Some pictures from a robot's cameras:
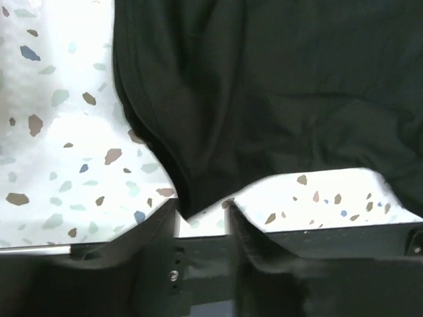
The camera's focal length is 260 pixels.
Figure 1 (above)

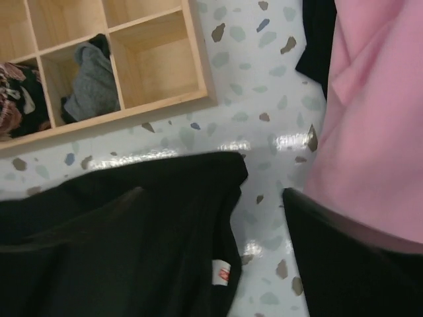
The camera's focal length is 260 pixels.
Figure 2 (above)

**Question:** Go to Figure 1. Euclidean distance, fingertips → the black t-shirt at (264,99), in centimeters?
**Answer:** 18.5 centimeters.

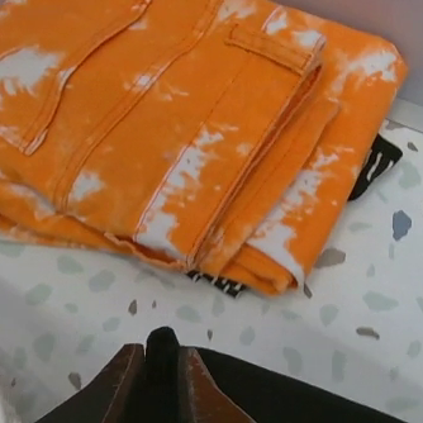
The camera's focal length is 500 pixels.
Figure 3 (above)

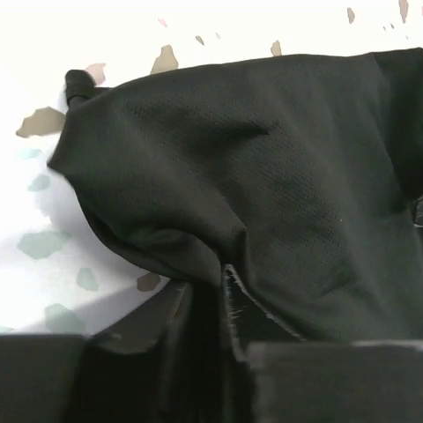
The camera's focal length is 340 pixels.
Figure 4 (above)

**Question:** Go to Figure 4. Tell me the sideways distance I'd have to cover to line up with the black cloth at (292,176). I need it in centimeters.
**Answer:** Right 4.0 centimeters.

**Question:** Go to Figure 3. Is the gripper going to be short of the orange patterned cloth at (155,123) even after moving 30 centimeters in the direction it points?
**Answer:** No.

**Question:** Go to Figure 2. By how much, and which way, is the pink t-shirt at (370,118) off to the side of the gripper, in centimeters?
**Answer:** Right 11.8 centimeters.

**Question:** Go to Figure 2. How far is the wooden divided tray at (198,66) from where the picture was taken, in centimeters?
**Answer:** 22.2 centimeters.

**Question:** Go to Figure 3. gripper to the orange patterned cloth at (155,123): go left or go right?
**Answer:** Left.

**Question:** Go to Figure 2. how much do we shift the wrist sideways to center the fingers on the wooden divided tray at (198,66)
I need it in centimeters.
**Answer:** Left 1.4 centimeters.

